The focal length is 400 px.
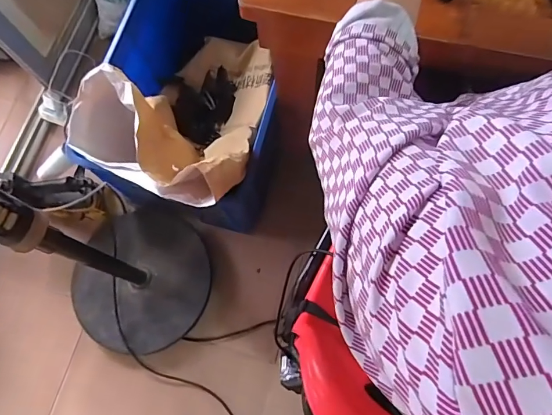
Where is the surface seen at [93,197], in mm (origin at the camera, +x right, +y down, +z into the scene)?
(-452, -24, 966)

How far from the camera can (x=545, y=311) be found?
14.3 cm

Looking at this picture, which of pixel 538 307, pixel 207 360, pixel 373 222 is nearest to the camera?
pixel 538 307

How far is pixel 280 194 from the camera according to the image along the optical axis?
999mm

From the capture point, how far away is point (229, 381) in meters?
0.97

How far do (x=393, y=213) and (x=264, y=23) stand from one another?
0.46 m

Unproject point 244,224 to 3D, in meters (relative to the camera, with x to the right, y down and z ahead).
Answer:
(-0.082, 0.045, 1.033)

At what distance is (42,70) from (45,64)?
1.7cm

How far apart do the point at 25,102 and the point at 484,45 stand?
1.24m

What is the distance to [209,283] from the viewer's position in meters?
1.01

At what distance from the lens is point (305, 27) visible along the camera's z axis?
56.6 centimetres

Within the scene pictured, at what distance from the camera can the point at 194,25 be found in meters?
1.06

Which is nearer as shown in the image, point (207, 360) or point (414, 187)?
point (414, 187)

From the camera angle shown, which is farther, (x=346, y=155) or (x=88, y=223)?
(x=88, y=223)

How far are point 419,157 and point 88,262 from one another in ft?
2.36

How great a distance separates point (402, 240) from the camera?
20.6 cm

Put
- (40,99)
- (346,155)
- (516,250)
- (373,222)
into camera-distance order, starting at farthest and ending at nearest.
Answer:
(40,99), (346,155), (373,222), (516,250)

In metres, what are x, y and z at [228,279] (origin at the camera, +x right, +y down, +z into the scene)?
(-0.123, 0.181, 1.015)

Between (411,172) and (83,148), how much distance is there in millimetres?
751

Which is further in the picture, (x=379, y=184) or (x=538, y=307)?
(x=379, y=184)

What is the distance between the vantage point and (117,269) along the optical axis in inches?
34.41

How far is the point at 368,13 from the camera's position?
1.194 ft

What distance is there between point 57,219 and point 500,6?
1.03 metres
